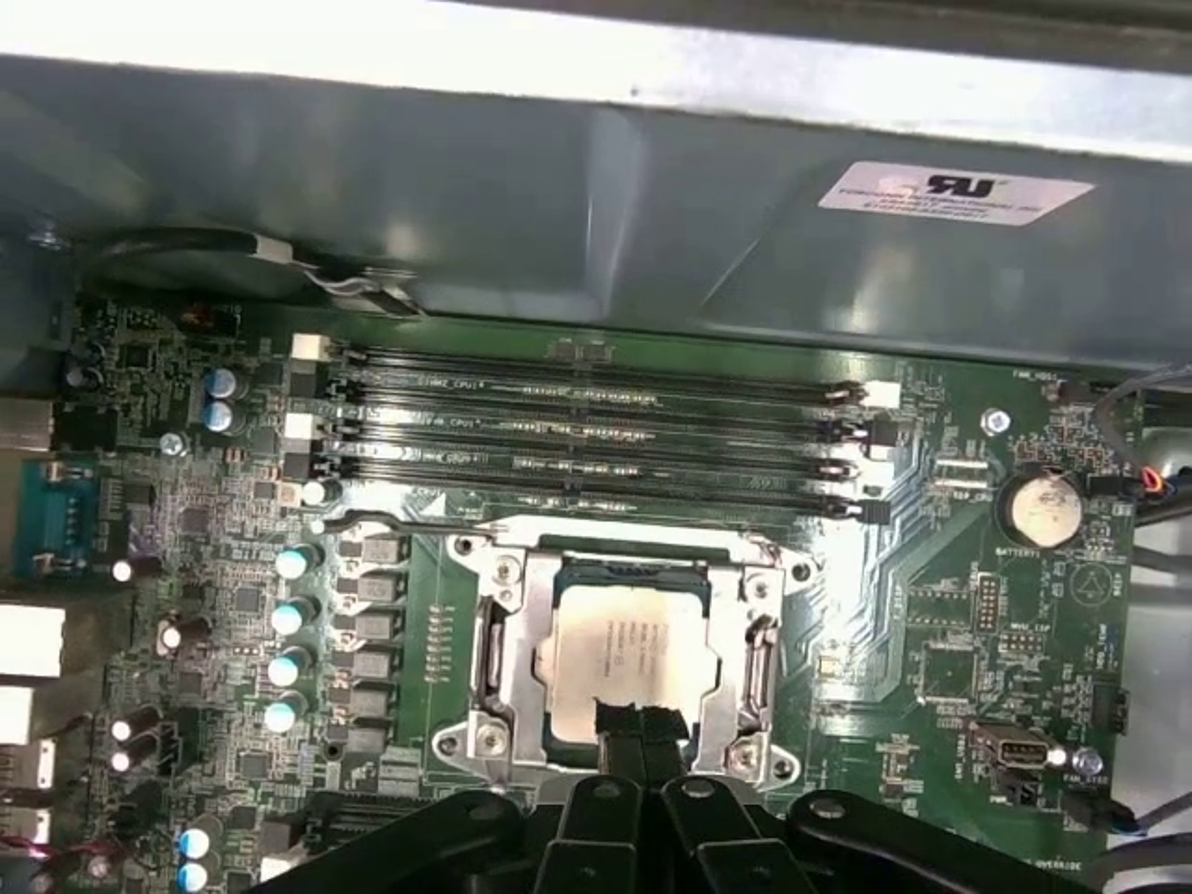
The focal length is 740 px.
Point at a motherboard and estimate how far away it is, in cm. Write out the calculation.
Position in the image: (406, 541)
Opposite edges: (133, 598), (1124, 622)
Apparent span = √((1124 − 133)² + (622 − 598)²) = 991 px
Physical span ≈ 28.3 cm
Depth = focal length × physical span / apparent span = 740 × 28.3 / 991 = 21.1 cm
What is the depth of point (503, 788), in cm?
20.4
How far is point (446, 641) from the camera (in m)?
0.207
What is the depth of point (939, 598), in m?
0.211
